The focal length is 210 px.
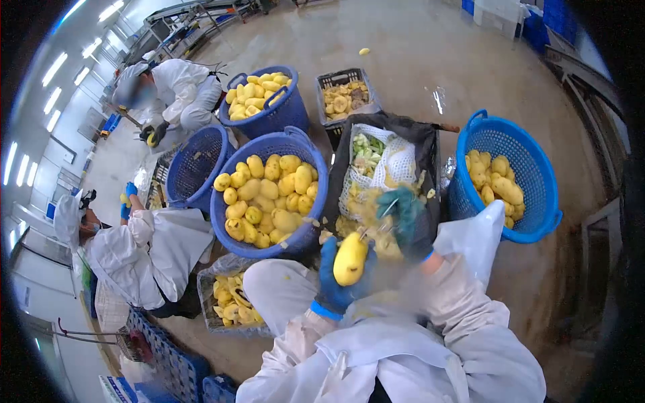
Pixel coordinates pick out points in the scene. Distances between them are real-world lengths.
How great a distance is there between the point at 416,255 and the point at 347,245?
0.423ft

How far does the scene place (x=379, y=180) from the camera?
68.0 centimetres

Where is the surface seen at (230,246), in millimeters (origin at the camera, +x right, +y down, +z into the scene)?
(-306, 135, 635)

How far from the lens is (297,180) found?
0.741 meters

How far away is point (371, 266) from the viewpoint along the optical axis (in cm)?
39.5

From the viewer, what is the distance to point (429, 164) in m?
0.609

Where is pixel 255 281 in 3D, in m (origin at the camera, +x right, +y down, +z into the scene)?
(-0.163, 0.181, 0.458)

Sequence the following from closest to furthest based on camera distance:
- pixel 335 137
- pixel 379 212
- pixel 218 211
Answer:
pixel 379 212 → pixel 218 211 → pixel 335 137

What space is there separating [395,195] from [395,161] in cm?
36.1

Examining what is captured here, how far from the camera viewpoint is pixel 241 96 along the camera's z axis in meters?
0.887

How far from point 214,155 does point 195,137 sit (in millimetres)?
187

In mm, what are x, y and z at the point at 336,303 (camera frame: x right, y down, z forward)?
(26, 180, 351)

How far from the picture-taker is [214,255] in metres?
1.085

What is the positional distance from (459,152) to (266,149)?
685 mm

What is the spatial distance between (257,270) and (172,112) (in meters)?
0.972

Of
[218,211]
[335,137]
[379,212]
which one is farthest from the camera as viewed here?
[335,137]

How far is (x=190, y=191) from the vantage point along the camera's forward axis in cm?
104.0

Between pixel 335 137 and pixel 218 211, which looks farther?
pixel 335 137

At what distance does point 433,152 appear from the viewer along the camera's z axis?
60.4 centimetres

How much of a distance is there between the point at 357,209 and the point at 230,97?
886mm

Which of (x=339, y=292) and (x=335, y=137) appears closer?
(x=339, y=292)

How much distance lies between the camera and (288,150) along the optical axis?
775mm
